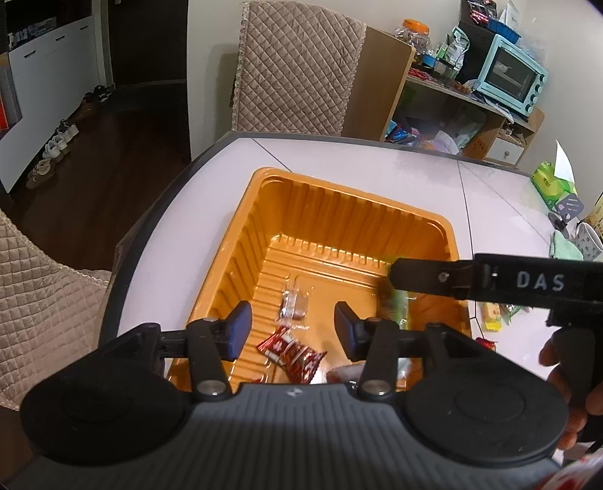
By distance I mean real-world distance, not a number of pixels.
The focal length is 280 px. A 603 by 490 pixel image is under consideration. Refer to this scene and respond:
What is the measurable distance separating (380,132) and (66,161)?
76.30 inches

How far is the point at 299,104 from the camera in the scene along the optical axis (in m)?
0.976

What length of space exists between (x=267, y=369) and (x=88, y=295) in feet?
1.843

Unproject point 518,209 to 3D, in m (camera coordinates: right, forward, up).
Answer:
(0.489, 0.466, 0.063)

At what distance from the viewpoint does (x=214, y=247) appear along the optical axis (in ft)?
0.957

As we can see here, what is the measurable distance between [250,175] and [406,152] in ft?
1.030

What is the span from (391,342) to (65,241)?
150.4 centimetres

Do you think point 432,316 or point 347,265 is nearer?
point 432,316

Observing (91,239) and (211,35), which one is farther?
(91,239)

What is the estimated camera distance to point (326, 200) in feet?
0.913

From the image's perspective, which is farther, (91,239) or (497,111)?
(91,239)

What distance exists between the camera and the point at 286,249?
298 mm

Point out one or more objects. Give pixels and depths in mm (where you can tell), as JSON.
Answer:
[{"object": "quilted chair", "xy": [297, 67], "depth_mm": 870}, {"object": "red-wrapped sweet", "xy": [291, 352], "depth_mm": 215}, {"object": "clear-wrapped sweet", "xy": [294, 301]}, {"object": "pale blue oven", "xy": [511, 77]}]

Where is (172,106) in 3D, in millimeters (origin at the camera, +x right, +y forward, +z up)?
(-974, 1932, 1058)

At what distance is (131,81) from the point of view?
85.44 inches

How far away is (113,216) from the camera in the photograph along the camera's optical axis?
1188mm

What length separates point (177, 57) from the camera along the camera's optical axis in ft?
6.742

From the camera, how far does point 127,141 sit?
62.55 inches
